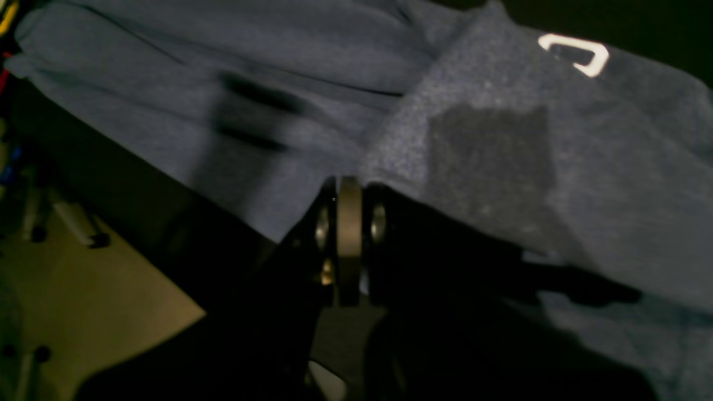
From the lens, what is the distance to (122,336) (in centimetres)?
23.7

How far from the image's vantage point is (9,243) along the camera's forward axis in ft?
0.873

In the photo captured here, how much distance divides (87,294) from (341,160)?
0.782 ft

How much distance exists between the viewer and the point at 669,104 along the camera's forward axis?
15.0cm

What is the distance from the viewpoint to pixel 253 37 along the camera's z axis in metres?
0.213

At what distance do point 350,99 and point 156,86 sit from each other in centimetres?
15.7

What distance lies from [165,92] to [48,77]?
128 millimetres

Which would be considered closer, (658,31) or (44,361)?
(658,31)

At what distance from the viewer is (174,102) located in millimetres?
231

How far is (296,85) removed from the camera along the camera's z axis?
20.5 cm

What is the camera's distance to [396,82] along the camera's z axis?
188 millimetres

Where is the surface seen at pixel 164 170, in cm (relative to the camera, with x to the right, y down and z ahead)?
(-14.7, -2.3, 23.1)

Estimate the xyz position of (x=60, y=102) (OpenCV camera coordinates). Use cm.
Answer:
(-25.5, -8.5, 25.8)

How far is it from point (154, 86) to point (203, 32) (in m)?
0.059

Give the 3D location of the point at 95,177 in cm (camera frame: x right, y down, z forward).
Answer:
(-21.5, -1.9, 24.9)

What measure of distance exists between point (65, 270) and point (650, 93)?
0.419 meters

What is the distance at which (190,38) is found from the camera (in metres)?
0.225

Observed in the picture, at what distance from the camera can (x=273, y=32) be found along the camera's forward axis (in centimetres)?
21.0

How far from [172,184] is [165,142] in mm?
32
